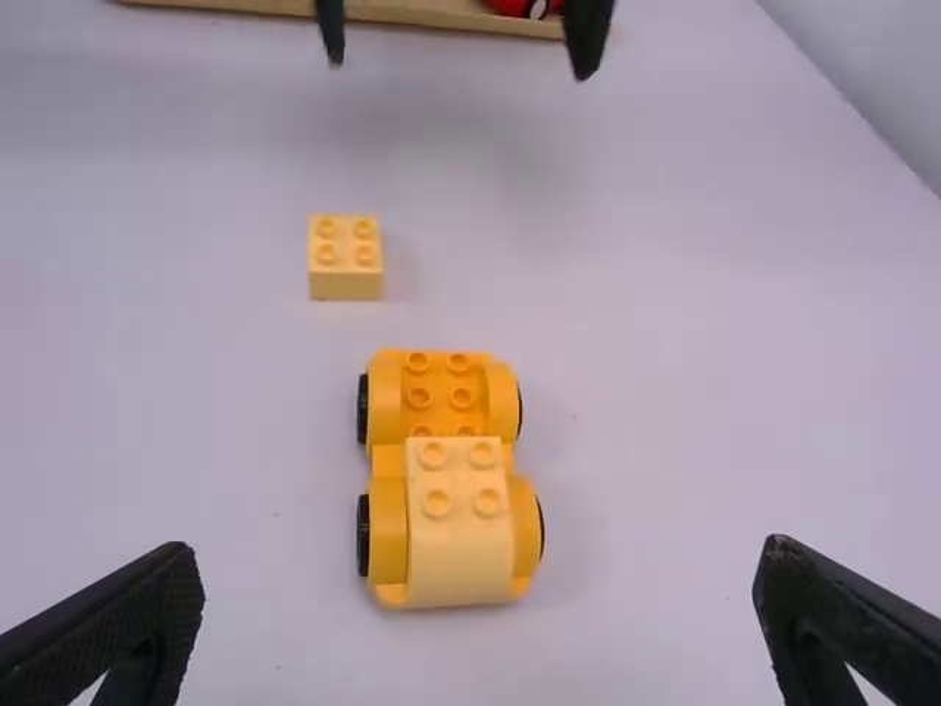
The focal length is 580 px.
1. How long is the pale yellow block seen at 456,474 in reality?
51mm
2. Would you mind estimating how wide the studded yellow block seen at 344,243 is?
32mm
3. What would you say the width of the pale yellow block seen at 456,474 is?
31mm
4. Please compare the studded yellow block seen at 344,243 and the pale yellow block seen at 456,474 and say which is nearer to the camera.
the pale yellow block
